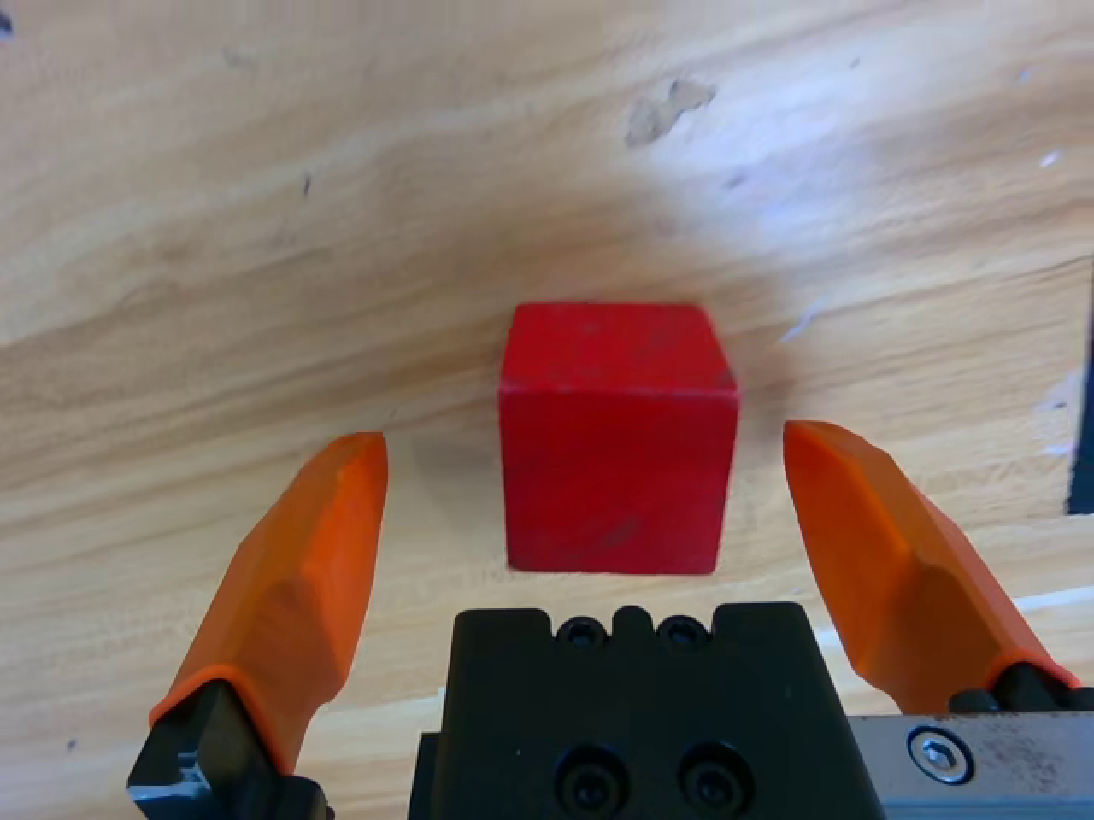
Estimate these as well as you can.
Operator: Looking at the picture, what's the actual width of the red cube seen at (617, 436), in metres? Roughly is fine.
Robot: 0.04 m
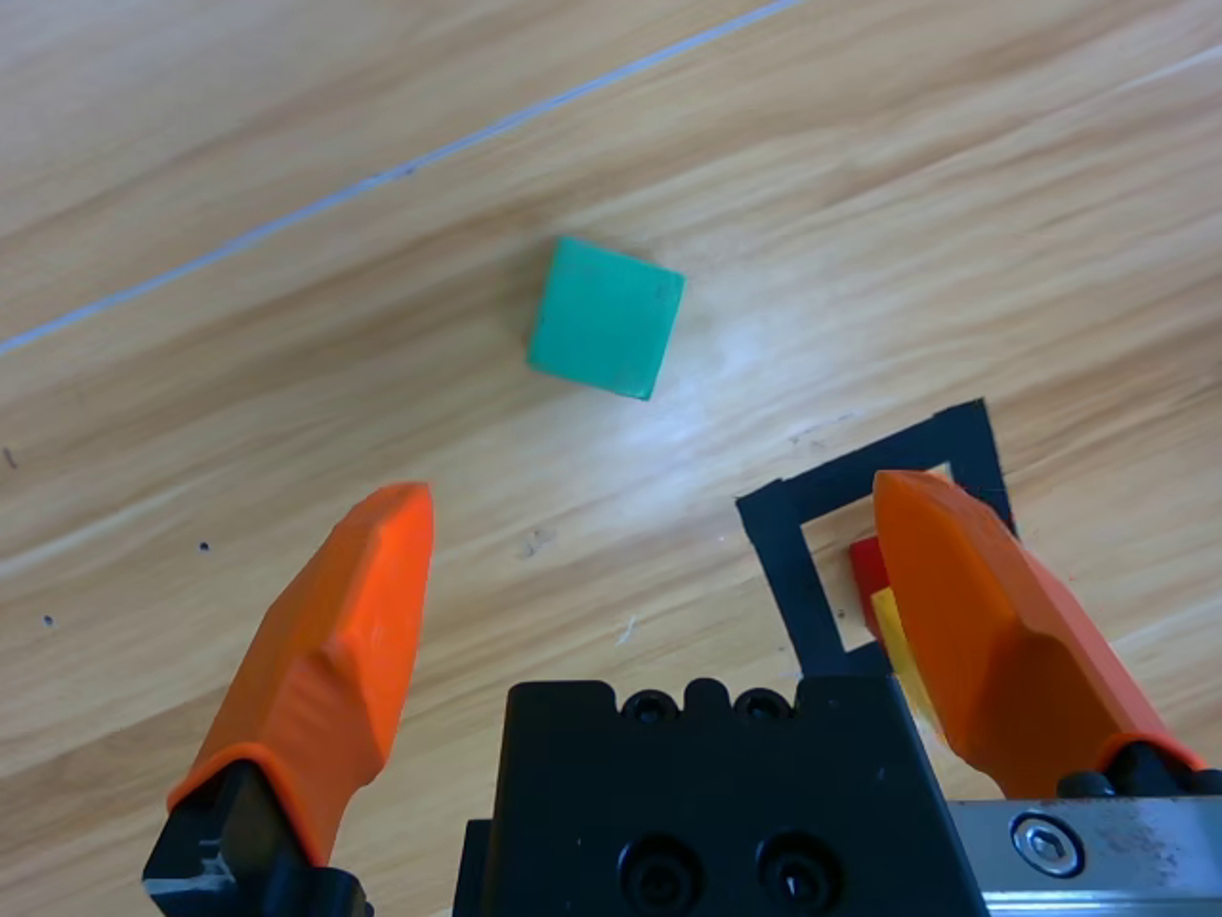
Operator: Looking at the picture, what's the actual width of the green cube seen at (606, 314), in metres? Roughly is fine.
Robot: 0.04 m
